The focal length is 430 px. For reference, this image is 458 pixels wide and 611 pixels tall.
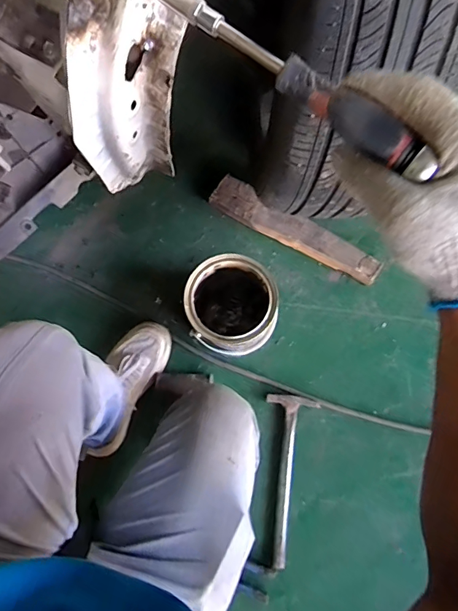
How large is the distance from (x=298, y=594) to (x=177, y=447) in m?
0.374

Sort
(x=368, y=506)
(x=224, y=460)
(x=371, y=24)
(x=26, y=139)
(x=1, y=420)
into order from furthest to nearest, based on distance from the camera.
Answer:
(x=26, y=139) > (x=368, y=506) > (x=224, y=460) > (x=371, y=24) > (x=1, y=420)

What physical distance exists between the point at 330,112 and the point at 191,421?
498 mm

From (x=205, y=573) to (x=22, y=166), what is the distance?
0.812 metres

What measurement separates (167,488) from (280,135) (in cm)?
48.1

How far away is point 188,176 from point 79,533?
0.733m

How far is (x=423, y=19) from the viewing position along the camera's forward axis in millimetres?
417

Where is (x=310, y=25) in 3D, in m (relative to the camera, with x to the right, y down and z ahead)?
(0.082, -0.279, 0.429)

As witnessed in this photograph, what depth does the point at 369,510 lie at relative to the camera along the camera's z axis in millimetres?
781

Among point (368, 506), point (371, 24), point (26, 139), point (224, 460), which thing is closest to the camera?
point (371, 24)

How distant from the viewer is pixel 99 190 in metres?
0.953

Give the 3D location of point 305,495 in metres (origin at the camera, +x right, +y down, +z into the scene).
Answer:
(0.141, 0.350, 0.793)

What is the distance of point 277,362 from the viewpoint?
0.869 metres

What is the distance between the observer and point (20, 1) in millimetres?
365

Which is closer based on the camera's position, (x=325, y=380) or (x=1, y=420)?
(x=1, y=420)

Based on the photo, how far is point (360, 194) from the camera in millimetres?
258

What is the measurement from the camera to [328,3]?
41.5 cm

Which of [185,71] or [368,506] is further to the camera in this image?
[185,71]

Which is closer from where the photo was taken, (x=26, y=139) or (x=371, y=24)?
(x=371, y=24)

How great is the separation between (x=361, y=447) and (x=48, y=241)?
774mm

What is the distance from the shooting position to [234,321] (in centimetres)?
88.0

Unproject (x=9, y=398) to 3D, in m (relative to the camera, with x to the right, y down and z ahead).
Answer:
(-0.189, 0.080, 0.370)

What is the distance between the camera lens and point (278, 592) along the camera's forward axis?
0.739m
